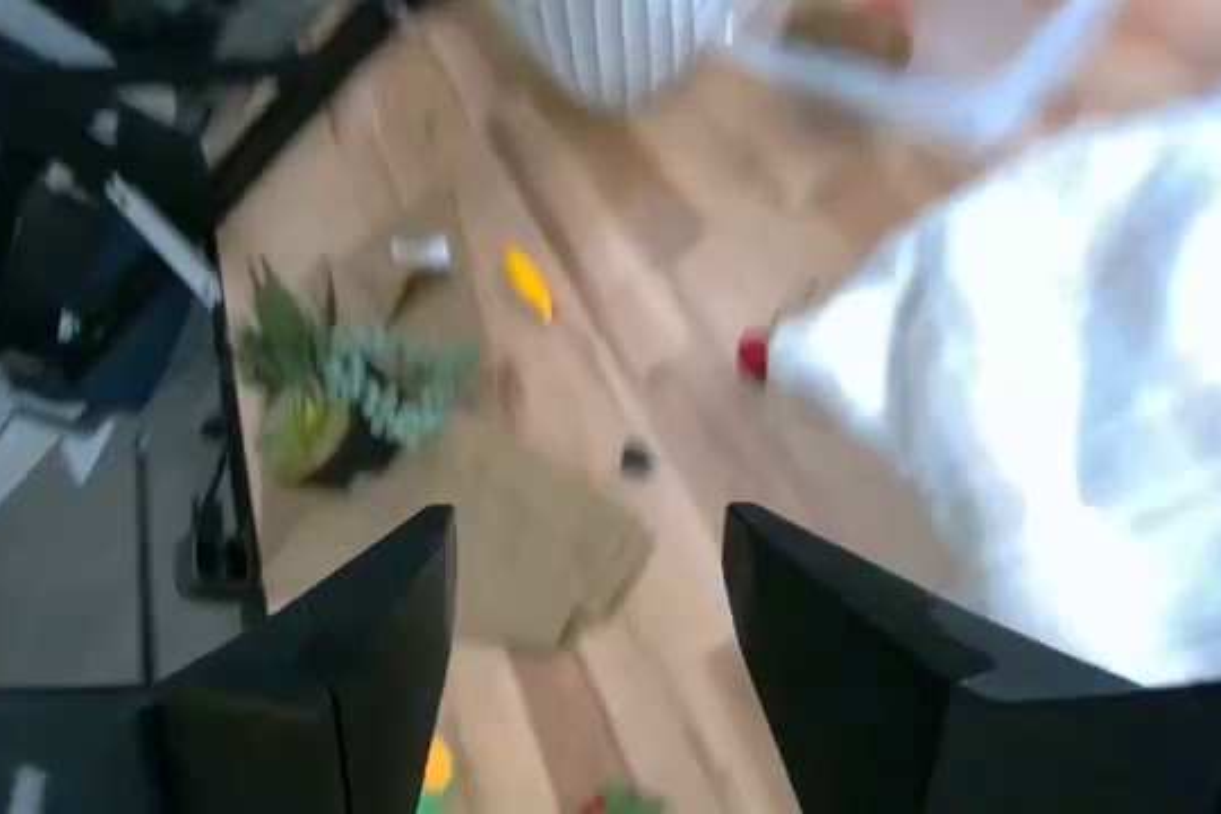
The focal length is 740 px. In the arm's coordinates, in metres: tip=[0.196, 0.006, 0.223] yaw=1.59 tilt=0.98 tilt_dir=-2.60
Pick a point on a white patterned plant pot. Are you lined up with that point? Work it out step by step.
White patterned plant pot: pixel (613, 46)
Where the gripper would land if lowered straight down: (929, 672)
Gap right in the picture: about -0.080 m
Gap up in the picture: about 0.348 m
Picture right, in the arm's axes = (cos(yaw), sin(yaw)) = (cos(1.59), sin(1.59)) = (-0.019, 1.000)
Picture up, in the arm's axes = (-sin(yaw), cos(yaw)) = (-1.000, -0.019)
Move = gap right * picture right + gap up * picture up = -0.080 * (-0.019, 1.000) + 0.348 * (-1.000, -0.019) = (-0.346, -0.087) m
New position = tip + move = (0.196, 0.006) + (-0.346, -0.087) = (-0.150, -0.081) m
Length of the move = sqrt((-0.346)^2 + (-0.087)^2) = 0.357 m
Lined up (within 0.02 m)? 0.357 >= 0.02, so no
